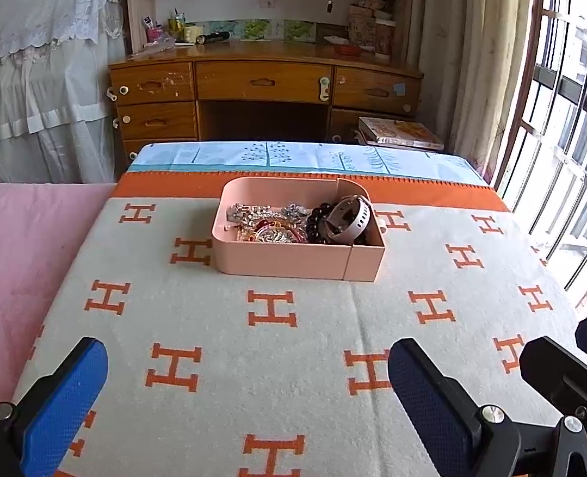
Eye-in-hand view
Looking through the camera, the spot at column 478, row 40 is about 27.2 inches away.
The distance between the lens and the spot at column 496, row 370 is 10.9 inches.
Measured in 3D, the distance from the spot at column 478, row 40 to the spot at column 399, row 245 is 28.3 inches.
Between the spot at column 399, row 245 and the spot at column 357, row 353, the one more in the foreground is the spot at column 357, row 353.
